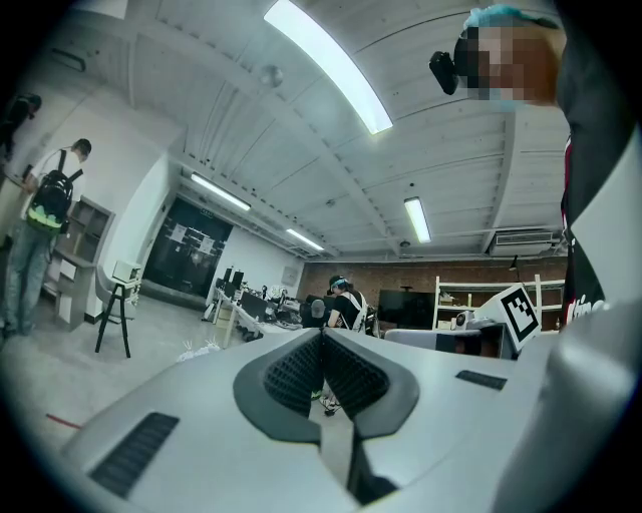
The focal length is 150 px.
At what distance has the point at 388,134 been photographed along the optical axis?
1.423m

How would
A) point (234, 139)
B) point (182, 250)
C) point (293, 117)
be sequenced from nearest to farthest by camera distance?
point (293, 117) < point (234, 139) < point (182, 250)

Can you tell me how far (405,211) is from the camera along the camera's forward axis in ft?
8.754

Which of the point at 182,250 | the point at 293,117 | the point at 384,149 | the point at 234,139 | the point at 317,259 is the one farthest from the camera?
the point at 317,259

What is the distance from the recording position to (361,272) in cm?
499.6

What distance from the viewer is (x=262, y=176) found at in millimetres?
2613

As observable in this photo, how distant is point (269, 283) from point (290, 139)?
460.8 cm

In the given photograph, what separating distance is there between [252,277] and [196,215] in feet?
8.918

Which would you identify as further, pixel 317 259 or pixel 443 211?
pixel 317 259

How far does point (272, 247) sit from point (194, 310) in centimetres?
330.6

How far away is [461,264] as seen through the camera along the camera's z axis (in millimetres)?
3060

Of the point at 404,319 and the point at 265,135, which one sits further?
the point at 404,319

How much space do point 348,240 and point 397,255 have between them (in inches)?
61.79

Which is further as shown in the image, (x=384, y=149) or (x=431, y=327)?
(x=431, y=327)

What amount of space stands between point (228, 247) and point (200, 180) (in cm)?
272.0

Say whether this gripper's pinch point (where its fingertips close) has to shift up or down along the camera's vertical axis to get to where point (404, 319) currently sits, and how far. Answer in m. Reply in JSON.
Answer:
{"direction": "down", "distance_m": 1.546}

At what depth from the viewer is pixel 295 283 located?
19.642 feet

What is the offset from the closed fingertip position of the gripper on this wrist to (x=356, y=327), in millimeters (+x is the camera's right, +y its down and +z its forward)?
(350, 669, 1310)

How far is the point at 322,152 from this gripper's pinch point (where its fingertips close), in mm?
2147

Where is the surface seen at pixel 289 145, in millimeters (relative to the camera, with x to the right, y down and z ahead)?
(-447, -1568, 1875)

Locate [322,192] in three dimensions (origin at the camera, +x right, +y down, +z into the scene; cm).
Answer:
(3.2, -118.9, 276.7)

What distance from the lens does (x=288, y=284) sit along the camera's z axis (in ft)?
18.944

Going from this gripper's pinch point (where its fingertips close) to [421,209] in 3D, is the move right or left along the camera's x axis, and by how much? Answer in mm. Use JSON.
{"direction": "right", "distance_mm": 1454}

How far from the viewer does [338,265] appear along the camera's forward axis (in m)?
5.681

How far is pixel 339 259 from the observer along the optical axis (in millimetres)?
5518

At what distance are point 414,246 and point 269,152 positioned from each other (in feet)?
13.560

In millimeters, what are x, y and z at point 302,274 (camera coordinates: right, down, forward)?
(-773, 793, 6339)
